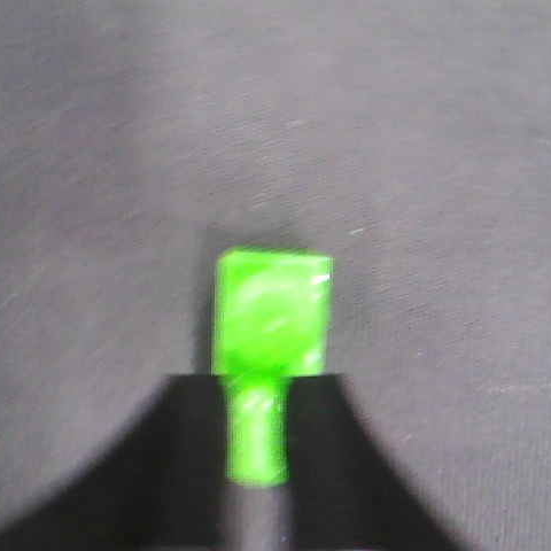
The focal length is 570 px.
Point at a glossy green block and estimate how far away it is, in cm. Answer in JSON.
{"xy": [273, 293], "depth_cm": 16.2}
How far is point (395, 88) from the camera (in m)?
0.20
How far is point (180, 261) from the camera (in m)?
0.20
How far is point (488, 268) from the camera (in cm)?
20.6
